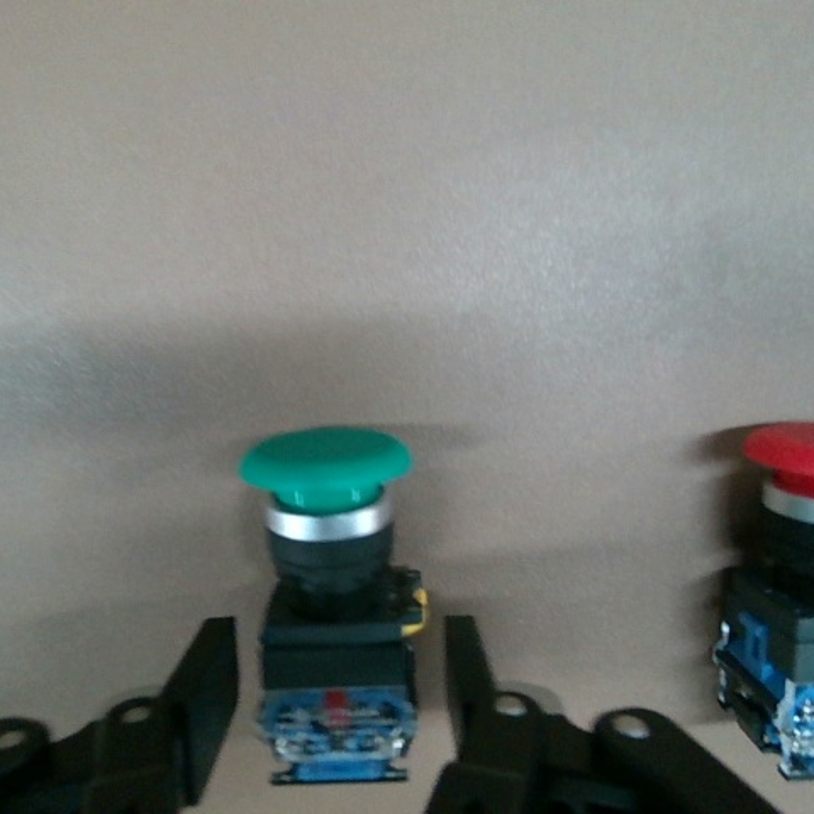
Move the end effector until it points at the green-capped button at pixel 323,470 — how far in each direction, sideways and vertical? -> 0.001 m left, 0.050 m up
